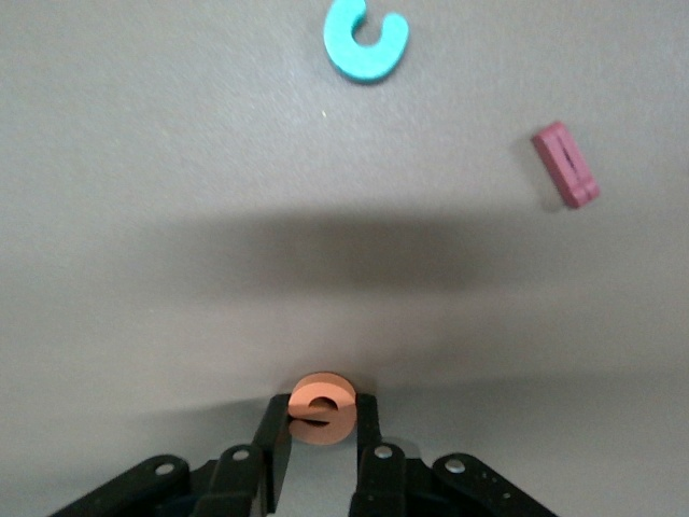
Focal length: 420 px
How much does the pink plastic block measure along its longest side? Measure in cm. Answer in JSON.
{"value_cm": 2.8}

